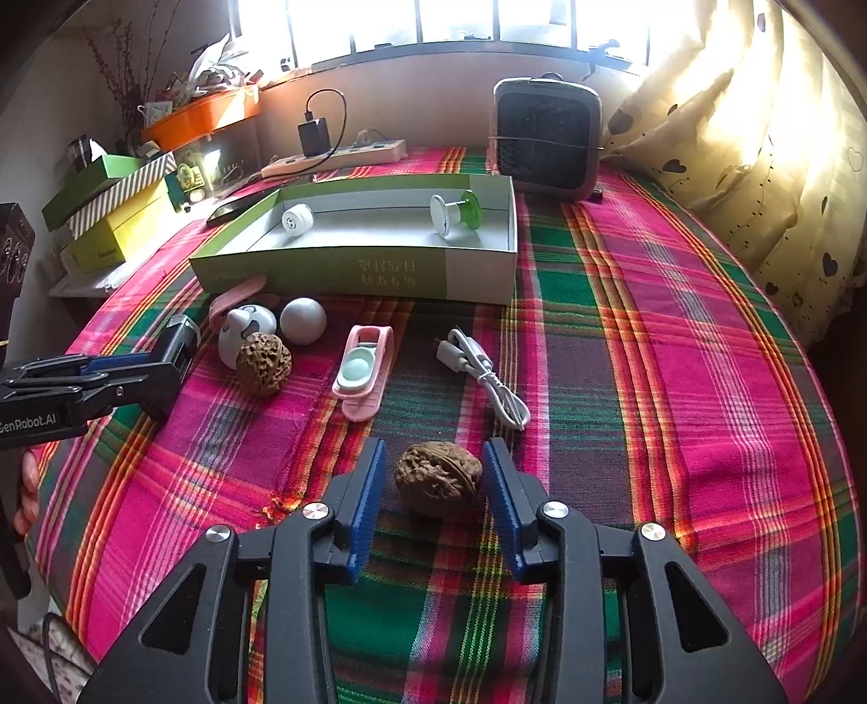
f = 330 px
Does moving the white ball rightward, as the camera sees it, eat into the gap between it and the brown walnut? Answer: Yes.
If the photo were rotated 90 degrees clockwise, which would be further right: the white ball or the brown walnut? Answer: The white ball.
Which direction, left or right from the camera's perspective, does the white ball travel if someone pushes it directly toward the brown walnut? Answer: Right.
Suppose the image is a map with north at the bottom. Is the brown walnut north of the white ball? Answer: Yes.
